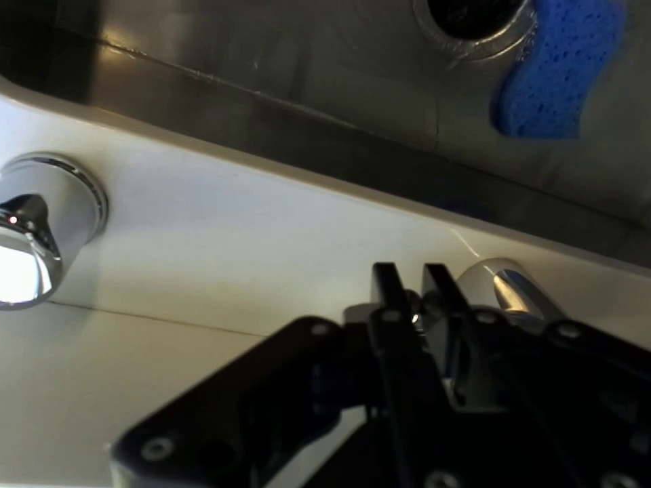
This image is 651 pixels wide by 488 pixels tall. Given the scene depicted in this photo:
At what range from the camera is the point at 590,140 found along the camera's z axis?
0.466m

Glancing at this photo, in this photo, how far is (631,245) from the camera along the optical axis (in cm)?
48.0

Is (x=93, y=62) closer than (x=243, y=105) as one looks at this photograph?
Yes

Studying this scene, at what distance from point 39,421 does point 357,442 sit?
0.527 ft

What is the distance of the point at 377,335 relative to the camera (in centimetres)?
11.8

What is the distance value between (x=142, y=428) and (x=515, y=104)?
1.340 ft

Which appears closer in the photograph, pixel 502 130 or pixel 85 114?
pixel 85 114

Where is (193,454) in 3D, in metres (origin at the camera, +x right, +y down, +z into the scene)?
(-0.022, 0.035, 0.082)

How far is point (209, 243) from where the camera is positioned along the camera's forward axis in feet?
0.821

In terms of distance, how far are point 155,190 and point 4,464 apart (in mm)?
122

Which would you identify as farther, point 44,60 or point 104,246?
point 44,60

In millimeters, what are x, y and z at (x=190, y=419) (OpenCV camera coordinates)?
(-24, 32, 89)

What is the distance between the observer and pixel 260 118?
0.356 metres

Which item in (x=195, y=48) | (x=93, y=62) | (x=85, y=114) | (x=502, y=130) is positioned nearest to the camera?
(x=85, y=114)

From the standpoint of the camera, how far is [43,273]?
0.179m

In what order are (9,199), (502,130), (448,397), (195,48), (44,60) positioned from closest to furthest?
(448,397) → (9,199) → (44,60) → (195,48) → (502,130)

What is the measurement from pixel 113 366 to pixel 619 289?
31.4 cm

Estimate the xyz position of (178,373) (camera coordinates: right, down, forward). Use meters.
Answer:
(-0.071, 0.063, 0.240)

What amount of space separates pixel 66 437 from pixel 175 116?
167mm

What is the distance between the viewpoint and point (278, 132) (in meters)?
0.342

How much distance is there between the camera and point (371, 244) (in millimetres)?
272

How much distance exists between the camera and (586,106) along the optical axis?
0.447m

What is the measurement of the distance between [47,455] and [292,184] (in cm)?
15.2
